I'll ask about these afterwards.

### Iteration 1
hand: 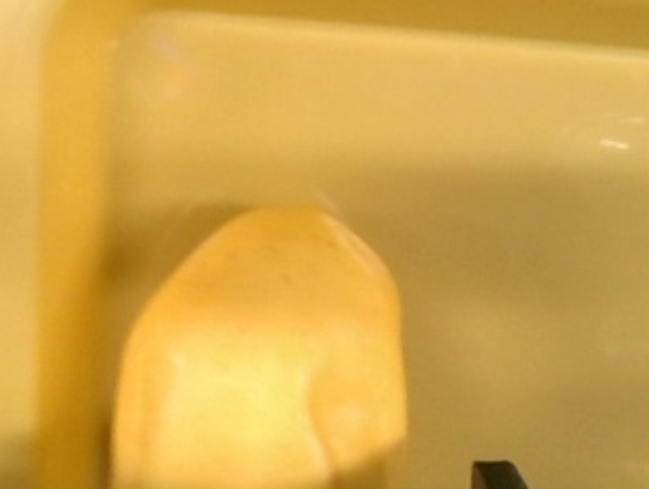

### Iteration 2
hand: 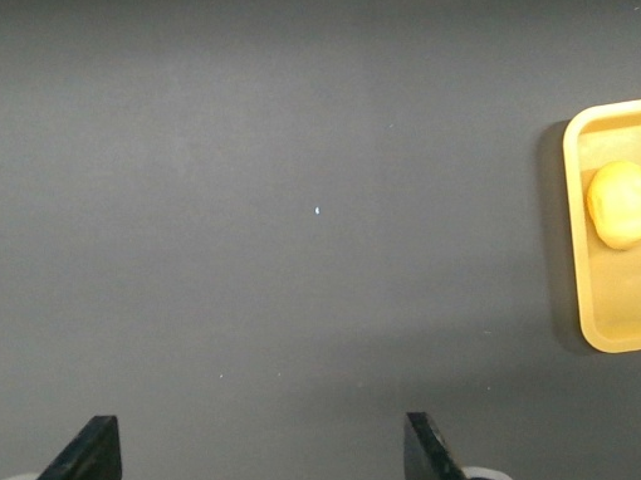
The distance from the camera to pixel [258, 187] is 54.4 centimetres.
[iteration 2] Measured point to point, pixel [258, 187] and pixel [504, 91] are 29.0 centimetres apart.
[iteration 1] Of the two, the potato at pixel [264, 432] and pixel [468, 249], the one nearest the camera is the potato at pixel [264, 432].
